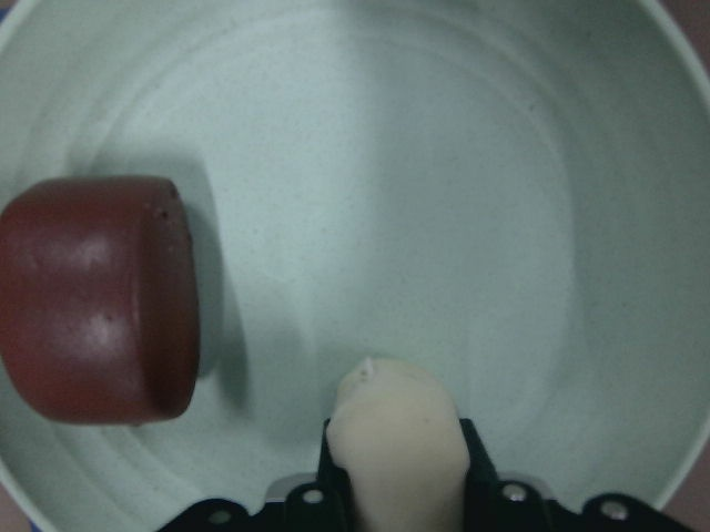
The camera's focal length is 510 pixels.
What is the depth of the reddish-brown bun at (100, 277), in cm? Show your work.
Actual span ≈ 5.7 cm
Endpoints: (100, 178), (100, 423)
Span in the image = 423 - 178 = 245 px
Distance from the camera = focal length × actual span / span in the image = 510 × 5.7 / 245 = 11.9 cm
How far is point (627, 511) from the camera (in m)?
0.102
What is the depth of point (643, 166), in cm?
13.3
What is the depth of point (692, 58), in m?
0.115
